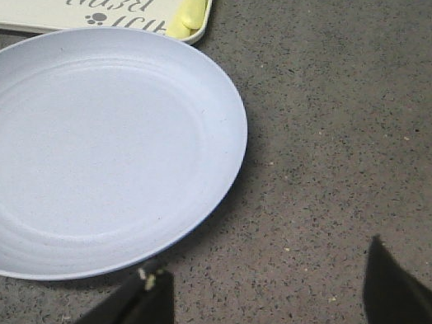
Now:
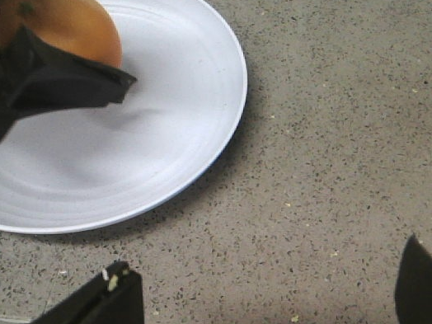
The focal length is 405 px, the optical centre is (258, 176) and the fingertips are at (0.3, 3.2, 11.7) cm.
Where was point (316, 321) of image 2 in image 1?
out of view
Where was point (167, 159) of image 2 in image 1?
[171, 205]
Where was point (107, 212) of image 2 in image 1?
[112, 258]
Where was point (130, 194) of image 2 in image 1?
[135, 240]
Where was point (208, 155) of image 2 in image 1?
[210, 201]
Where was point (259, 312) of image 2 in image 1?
out of view
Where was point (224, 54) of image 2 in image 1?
[225, 104]
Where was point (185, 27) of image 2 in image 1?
[188, 79]
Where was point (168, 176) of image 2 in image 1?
[172, 221]
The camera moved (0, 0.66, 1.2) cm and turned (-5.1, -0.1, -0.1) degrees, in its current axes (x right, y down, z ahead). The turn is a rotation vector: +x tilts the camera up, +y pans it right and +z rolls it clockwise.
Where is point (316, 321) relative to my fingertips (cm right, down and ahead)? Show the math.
In image 1: out of view, so can't triangulate
Depth ≈ 23.7 cm
Right of the camera = (x − centre x) × depth / focal length = (316 − 258) × 23.7 / 405 = 3.4 cm
Down from the camera = (y − centre y) × depth / focal length = (321 − 176) × 23.7 / 405 = 8.5 cm
Offset = (right, down, depth) − fingertips = (3.4, 8.5, 23.7) − (0.3, 3.2, 11.7) = (3.1, 5.3, 12.0) cm
If I closed now, would that point be between the fingertips? no
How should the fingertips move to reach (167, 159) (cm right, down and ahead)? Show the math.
In image 1: (171, 205)
Lens distortion: small
Corrected for the turn = (171, 205) rotated by (5.1, 0.1, 0.1) degrees = (172, 169)
Shift in y = 169 − 159 = 10 px
Pixels from centre = 169 − 176 = -7 px
Depth = (focal length × move down − pixels from centre × move ahead) / shift = (405 × 0.66 − (-7) × 1.2) / 10 = (267.3 − (-8.4)) / 10 = 275.7 / 10 = 27.6 cm
Right of the camera = (x − centre x) × depth / focal length = (167 − 258) × 27.6 / 405 = -6.2 cm
Down from the camera = (y − centre y) × depth / focal length = (159 − 176) × 27.6 / 405 = -1.2 cm
Offset = (right, down, depth) − fingertips = (-6.2, -1.2, 27.6) − (0.3, 3.2, 11.7) = (-6.5, -4.4, 15.9) cm
If I closed now, would that point be between the fingertips? no
